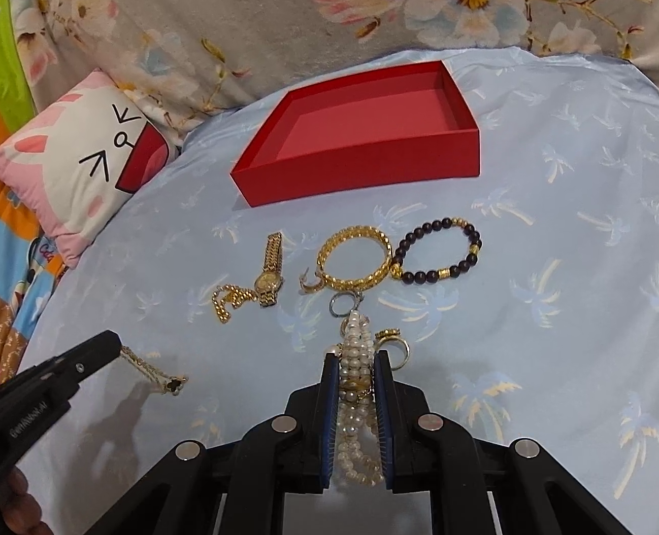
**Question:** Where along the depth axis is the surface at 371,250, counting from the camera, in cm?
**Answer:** 23.7 centimetres

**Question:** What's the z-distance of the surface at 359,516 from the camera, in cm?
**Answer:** 12.0 centimetres

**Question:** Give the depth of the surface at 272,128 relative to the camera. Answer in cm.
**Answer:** 39.1 centimetres

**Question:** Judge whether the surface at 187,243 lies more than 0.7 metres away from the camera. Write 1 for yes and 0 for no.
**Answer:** 0

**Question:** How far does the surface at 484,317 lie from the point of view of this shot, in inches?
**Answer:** 6.7 inches

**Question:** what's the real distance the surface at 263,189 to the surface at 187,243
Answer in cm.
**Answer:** 11.0 centimetres

